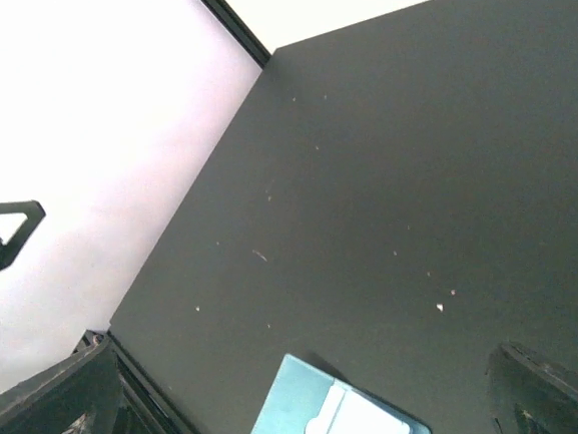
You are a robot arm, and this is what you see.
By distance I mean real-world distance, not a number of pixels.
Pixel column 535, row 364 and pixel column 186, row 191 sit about eighty-seven centimetres from each other.
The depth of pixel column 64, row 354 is seventy-eight centimetres.
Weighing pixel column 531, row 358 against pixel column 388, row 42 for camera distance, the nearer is pixel column 531, row 358.
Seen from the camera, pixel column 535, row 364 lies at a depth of eight centimetres.
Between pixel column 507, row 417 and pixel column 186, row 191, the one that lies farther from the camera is pixel column 186, row 191.
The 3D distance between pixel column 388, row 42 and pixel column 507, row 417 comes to sixty-five centimetres.
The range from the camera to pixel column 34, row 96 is sixty-nine centimetres.
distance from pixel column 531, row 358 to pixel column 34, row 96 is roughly eighty-two centimetres
